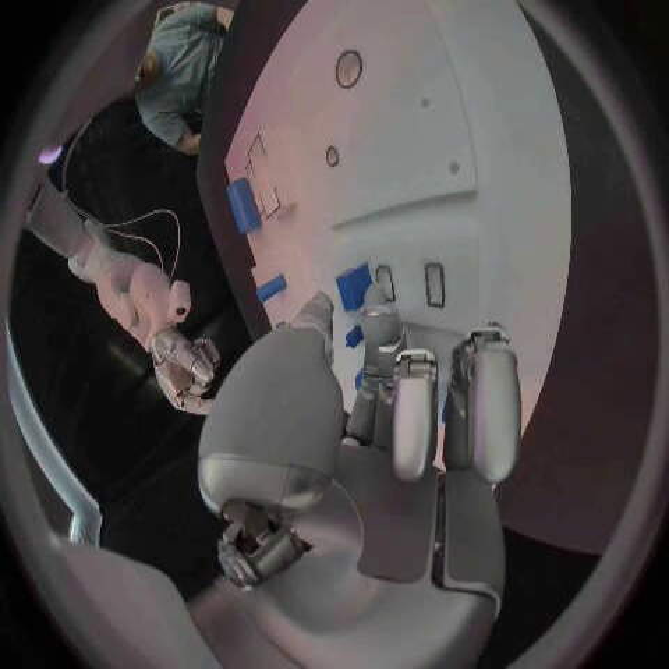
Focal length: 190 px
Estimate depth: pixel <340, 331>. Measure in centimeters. Its depth is about 21.0 cm.
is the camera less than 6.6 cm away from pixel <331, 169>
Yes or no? No.
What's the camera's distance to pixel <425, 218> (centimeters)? Estimated at 9.7 cm.
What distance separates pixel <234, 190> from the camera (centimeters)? 20.1 cm from the camera.
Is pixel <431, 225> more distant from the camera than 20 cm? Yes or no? No.
